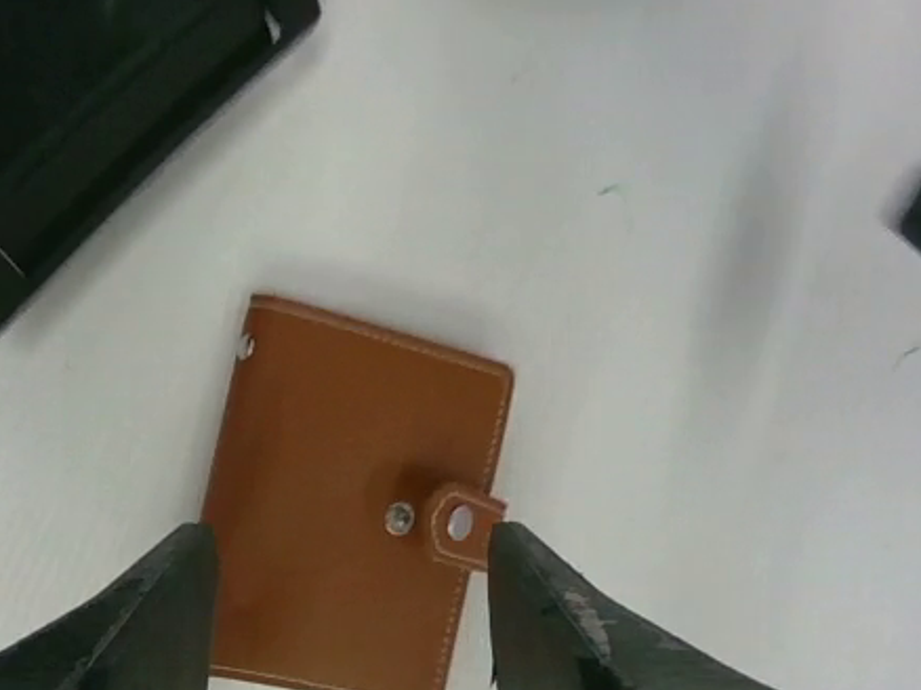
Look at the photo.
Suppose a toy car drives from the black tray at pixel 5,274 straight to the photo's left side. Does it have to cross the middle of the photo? no
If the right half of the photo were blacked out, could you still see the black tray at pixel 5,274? yes
